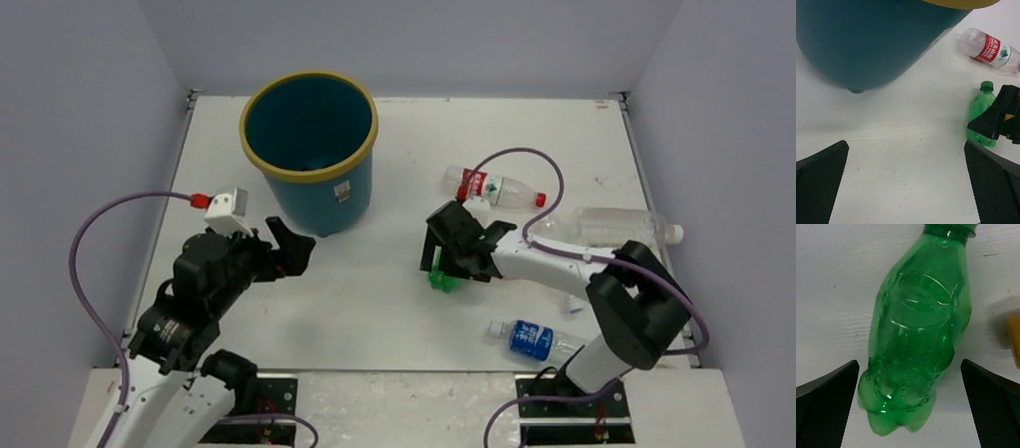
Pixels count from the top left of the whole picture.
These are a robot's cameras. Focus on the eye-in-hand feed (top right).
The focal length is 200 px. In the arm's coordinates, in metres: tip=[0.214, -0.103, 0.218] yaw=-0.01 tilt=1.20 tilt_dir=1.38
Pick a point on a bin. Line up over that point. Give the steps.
Bin: at (866, 39)
Spot straight below the gripper: (854, 170)
Gap right in the picture ≈ -0.032 m (measured parallel to the ground, though from here the point appears right of the landing spot)
Gap up in the picture ≈ 0.113 m
Picture right, in the arm's axes = (cos(yaw), sin(yaw)) = (cos(-0.01), sin(-0.01)) = (1.000, -0.010)
Picture up, in the arm's axes = (-sin(yaw), cos(yaw)) = (0.010, 1.000)
Move = gap right × picture right + gap up × picture up = -0.032 × (1.000, -0.010) + 0.113 × (0.010, 1.000) = (-0.031, 0.113) m
Goal = tip + move = (0.214, -0.103) + (-0.031, 0.113) = (0.183, 0.010) m
Length of the move = √((-0.031)² + 0.113²) = 0.117 m
Lined up already (within 0.02 m)? 0.117 ≥ 0.02, so no
